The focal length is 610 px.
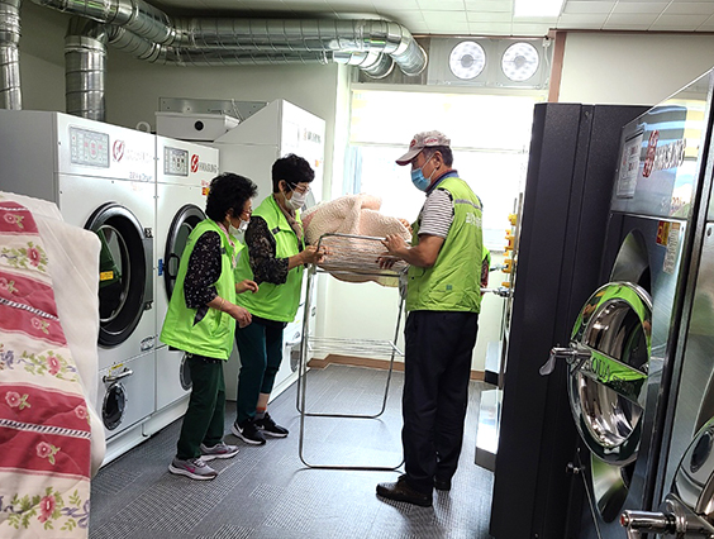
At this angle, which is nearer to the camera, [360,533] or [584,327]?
[584,327]

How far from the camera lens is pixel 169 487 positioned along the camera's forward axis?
9.40 ft

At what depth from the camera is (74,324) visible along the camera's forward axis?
95 centimetres

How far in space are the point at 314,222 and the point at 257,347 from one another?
29.5 inches

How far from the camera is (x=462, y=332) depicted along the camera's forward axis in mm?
2797

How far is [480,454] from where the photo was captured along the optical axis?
8.22ft

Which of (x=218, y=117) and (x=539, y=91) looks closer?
(x=218, y=117)

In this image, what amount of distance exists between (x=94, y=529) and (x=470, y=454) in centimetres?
204

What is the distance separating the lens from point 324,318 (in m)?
5.37

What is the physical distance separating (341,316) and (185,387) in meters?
1.99

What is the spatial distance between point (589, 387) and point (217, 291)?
177 centimetres

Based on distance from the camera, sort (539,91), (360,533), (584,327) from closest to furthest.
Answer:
(584,327) < (360,533) < (539,91)

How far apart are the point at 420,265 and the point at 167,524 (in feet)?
5.08

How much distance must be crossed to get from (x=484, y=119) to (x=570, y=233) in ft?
10.8

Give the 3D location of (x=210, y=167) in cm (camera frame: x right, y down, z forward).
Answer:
(-94, -66, 393)

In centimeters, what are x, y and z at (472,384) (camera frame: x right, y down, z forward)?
(97, 96, 511)

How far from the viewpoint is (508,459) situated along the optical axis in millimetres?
2172

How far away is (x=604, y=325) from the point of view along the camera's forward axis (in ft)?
5.02

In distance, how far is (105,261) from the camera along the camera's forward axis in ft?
9.14

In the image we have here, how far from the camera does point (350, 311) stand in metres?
5.45

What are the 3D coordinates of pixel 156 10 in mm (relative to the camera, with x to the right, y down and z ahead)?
(-1385, -1786, 4203)

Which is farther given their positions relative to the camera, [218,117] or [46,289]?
[218,117]

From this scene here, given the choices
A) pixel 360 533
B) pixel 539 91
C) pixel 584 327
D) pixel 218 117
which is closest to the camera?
pixel 584 327
